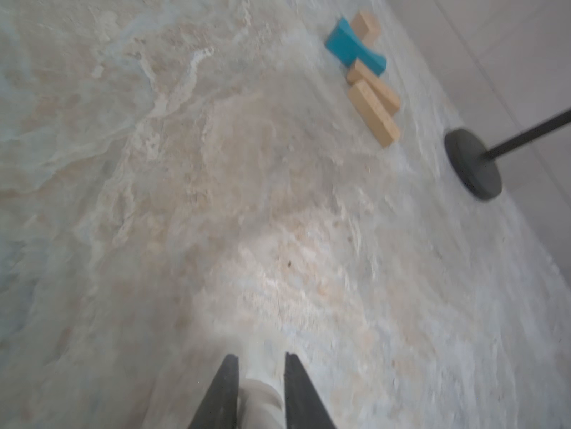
Looking through the camera, pixel <126, 129> is about 5.4 in away.
Looking through the camera, pixel <91, 89> is about 5.3 in away.
Looking through the camera, pixel <493, 263> is about 12.9 in away.
Looking through the camera, pixel <421, 349> is about 8.1 in away.
Looking through the camera, pixel <222, 16> is about 8.7 in away.
Looking through the camera, pixel <294, 267> is about 6.6 in away.
The camera is separated from pixel <243, 22> by 9.2 in.
